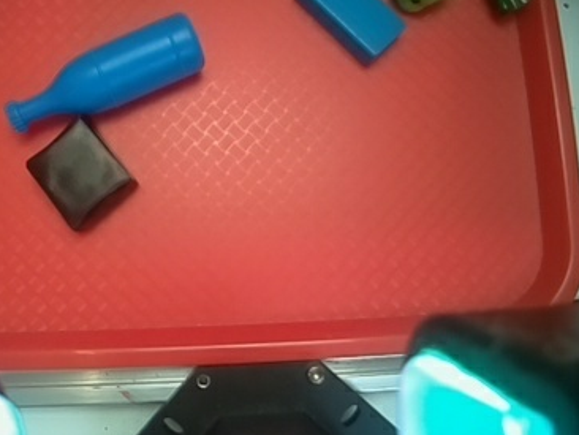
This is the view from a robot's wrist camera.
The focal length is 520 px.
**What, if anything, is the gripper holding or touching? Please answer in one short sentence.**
The gripper does not appear to be holding or touching anything.

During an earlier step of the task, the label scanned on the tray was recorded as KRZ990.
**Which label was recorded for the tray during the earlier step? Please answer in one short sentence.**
The label recorded for the tray was KRZ990.

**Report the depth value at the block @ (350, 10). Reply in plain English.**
300 mm from the camera.

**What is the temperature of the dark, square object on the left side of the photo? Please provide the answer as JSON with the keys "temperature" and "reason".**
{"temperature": null, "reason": "The temperature of the dark, square object cannot be determined from a photo."}

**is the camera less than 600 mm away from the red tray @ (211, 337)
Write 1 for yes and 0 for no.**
1

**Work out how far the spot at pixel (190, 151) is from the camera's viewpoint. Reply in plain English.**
I'd estimate 293 mm.

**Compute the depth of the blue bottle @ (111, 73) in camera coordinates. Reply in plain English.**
Roughly 266 mm from the viewpoint.

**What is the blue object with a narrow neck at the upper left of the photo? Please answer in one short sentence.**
It is a bottle.

